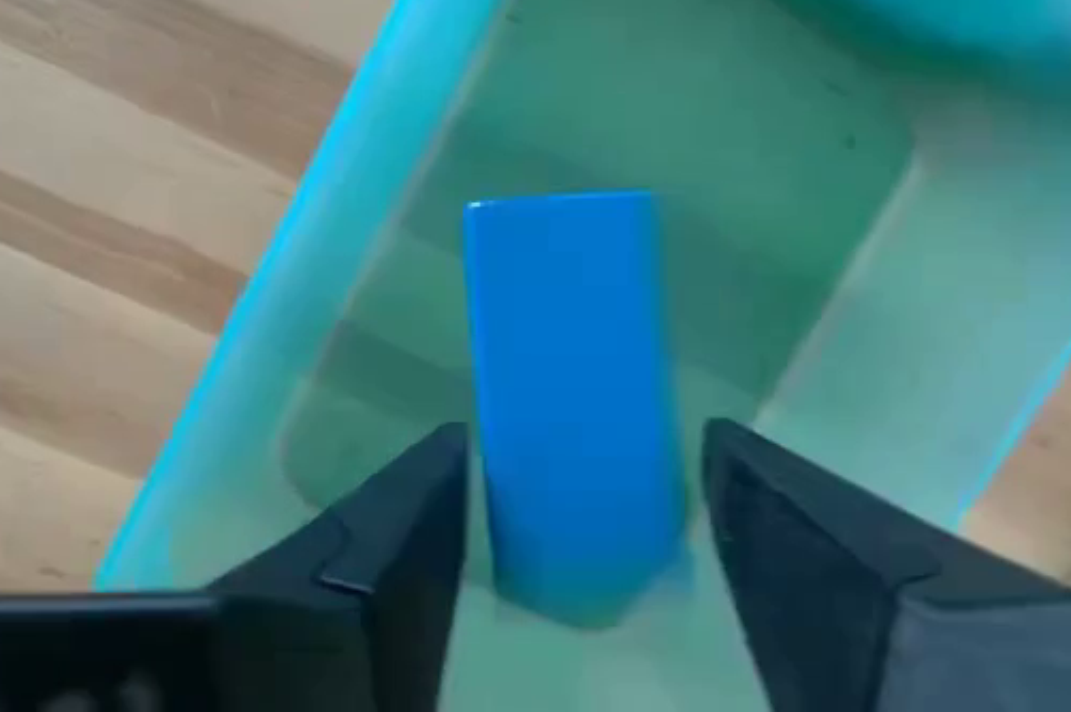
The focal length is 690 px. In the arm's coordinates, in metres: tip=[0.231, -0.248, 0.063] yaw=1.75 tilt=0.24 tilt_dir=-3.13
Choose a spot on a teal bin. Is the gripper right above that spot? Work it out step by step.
Teal bin: at (365, 222)
Spot straight below the gripper: (591, 448)
Gap right in the picture: about -0.048 m
Gap up in the picture: about 0.037 m
Picture right, in the arm's axes = (cos(yaw), sin(yaw)) = (cos(1.75), sin(1.75)) = (-0.178, 0.984)
Picture up, in the arm's axes = (-sin(yaw), cos(yaw)) = (-0.984, -0.178)
Move = gap right * picture right + gap up * picture up = -0.048 * (-0.178, 0.984) + 0.037 * (-0.984, -0.178) = (-0.028, -0.054) m
New position = tip + move = (0.231, -0.248) + (-0.028, -0.054) = (0.203, -0.302) m
Distance to move = sqrt((-0.028)^2 + (-0.054)^2) = 0.061 m
Lined up (within 0.02 m)? 0.061 >= 0.02, so no
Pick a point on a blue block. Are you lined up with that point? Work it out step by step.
Blue block: at (566, 350)
Spot straight below the gripper: (591, 448)
Gap right in the picture: about -0.005 m
Gap up in the picture: about 0.017 m
Picture right, in the arm's axes = (cos(yaw), sin(yaw)) = (cos(1.75), sin(1.75)) = (-0.178, 0.984)
Picture up, in the arm's axes = (-sin(yaw), cos(yaw)) = (-0.984, -0.178)
Move = gap right * picture right + gap up * picture up = -0.005 * (-0.178, 0.984) + 0.017 * (-0.984, -0.178) = (-0.016, -0.008) m
New position = tip + move = (0.231, -0.248) + (-0.016, -0.008) = (0.215, -0.256) m
Distance to move = sqrt((-0.016)^2 + (-0.008)^2) = 0.018 m
Lined up (within 0.02 m)? 0.018 < 0.02, so yes
